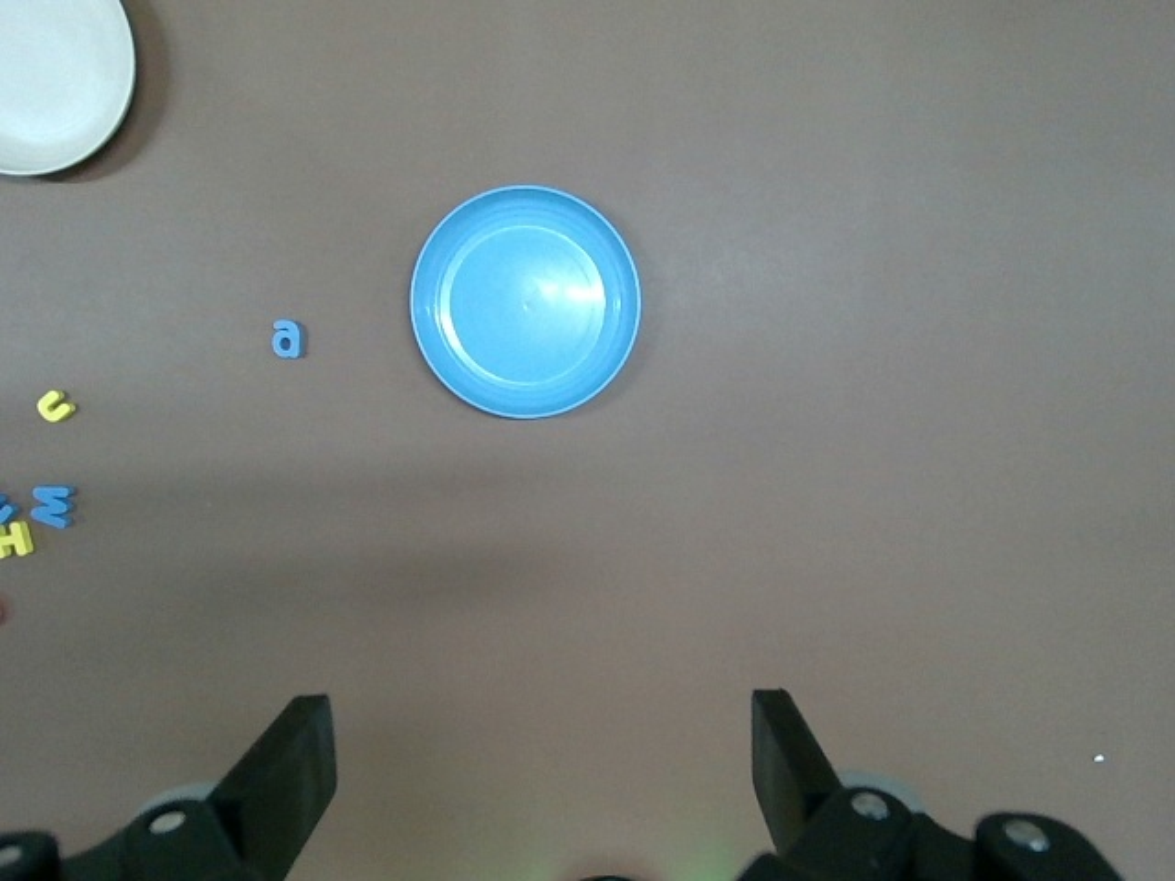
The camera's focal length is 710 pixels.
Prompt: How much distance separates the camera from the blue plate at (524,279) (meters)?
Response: Somewhere near 0.624m.

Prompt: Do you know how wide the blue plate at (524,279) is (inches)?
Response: Somewhere near 7.7in.

